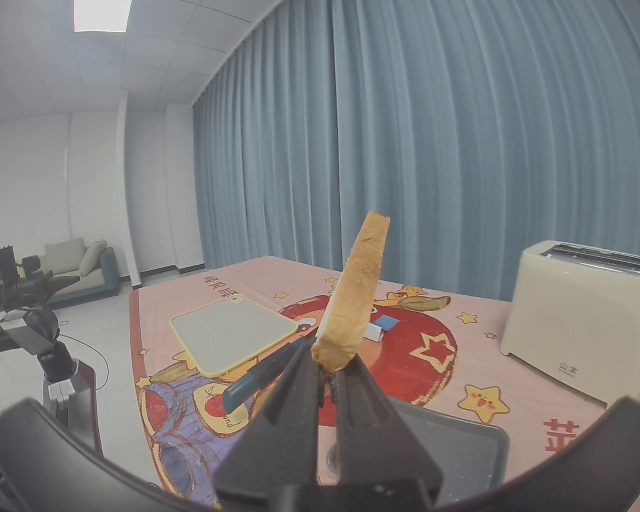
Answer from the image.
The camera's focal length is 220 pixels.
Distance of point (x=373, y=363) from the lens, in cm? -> 29.4 centimeters.
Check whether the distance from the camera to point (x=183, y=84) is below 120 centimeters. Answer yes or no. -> no
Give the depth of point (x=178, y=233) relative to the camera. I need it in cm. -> Close to 313.5 centimeters.
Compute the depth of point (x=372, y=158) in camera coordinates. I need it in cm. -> Around 98.0 centimeters.
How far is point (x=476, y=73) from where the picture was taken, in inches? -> Its depth is about 21.3 inches.
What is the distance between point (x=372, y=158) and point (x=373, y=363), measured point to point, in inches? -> About 37.5 inches.
